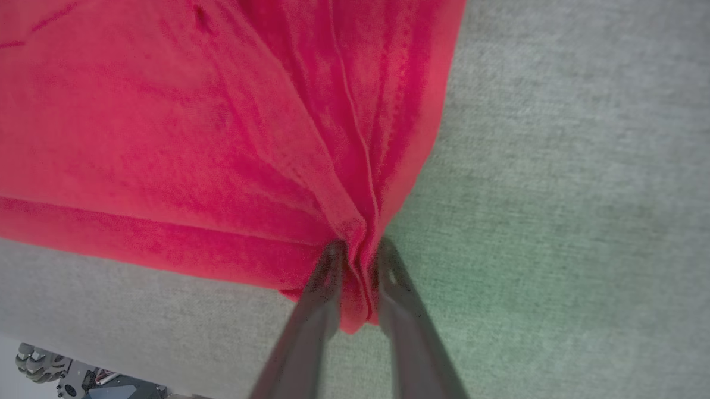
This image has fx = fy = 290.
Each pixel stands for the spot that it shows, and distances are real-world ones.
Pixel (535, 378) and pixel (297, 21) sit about 14 cm from each other.
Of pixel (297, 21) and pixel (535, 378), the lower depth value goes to pixel (297, 21).
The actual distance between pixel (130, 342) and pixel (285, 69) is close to 15 cm.
